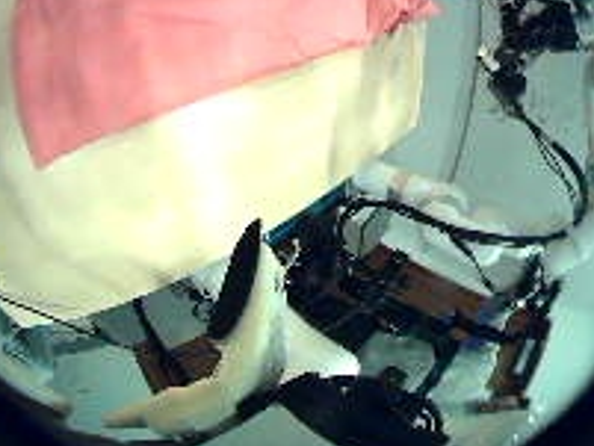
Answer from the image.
**how far is the surface at (294, 158) from the surface at (93, 78) in real life
Tell me briefly.**
Straight line: 31.4 centimetres.

**At what distance from the camera does the surface at (178, 225) appear? Tell me briefly.**
Somewhere near 30.6 centimetres.

**The surface at (214, 246) — depth? Tell me briefly.**
37.6 centimetres or so.

**Quick one: depth of the surface at (93, 78)? Answer in a sentence.**
It's about 12.1 centimetres away.

**depth of the surface at (294, 158)
Answer in a sentence.**
It's about 38.0 centimetres away.

**what is distance of the surface at (382, 243) to the camera
Tell me briefly.**
Maybe 185.7 centimetres.

